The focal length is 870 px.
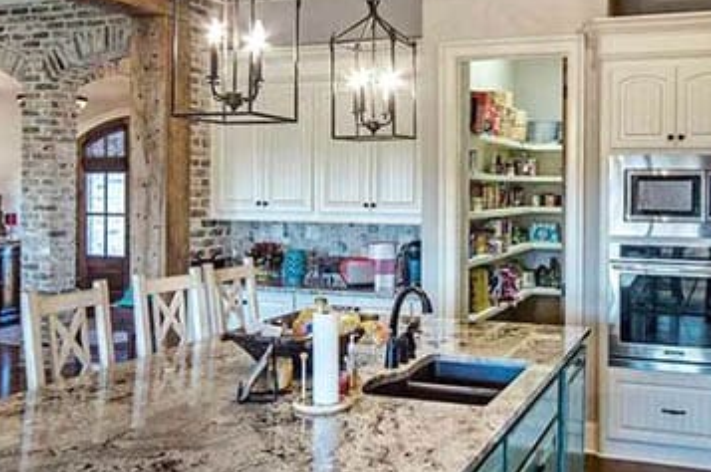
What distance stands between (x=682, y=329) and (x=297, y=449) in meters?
3.24

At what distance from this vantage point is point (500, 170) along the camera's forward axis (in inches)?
252

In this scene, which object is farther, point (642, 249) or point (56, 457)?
point (642, 249)

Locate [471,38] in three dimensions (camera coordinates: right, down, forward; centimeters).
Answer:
(72, -123, 527)

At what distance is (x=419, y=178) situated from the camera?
5.78m

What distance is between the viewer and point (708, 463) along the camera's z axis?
4917mm

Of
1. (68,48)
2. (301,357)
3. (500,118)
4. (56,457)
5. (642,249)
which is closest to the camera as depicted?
(56,457)

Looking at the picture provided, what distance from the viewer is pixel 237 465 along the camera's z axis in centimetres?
220

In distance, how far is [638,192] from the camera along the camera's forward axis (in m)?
4.87

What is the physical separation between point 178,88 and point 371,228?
1665 mm

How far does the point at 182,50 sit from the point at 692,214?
11.4 feet

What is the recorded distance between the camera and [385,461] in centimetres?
221

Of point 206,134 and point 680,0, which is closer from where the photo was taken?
point 680,0

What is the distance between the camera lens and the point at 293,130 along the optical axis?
20.1 ft

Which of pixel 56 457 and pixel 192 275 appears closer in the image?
pixel 56 457

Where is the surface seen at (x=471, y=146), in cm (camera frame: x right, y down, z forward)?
(75, -59, 556)

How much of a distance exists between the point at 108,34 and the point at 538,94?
351 cm

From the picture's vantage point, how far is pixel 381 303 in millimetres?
5856

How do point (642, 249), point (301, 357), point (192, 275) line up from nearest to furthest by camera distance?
point (301, 357)
point (192, 275)
point (642, 249)

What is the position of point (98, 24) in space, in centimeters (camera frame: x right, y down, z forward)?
(-203, -169, 689)

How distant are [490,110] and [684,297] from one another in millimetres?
1731

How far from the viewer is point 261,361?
113 inches

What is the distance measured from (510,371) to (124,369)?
143cm
